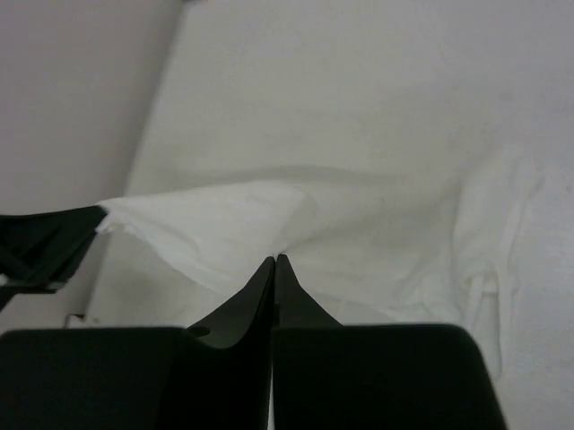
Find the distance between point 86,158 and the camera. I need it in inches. About 27 inches from the camera.
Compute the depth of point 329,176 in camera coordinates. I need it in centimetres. Close to 42 centimetres.
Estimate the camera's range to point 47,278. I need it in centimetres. That's 32 centimetres.
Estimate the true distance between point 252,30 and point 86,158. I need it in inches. Close to 16 inches.
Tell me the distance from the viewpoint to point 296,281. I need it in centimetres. It's 11 centimetres away.
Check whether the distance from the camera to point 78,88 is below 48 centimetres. no
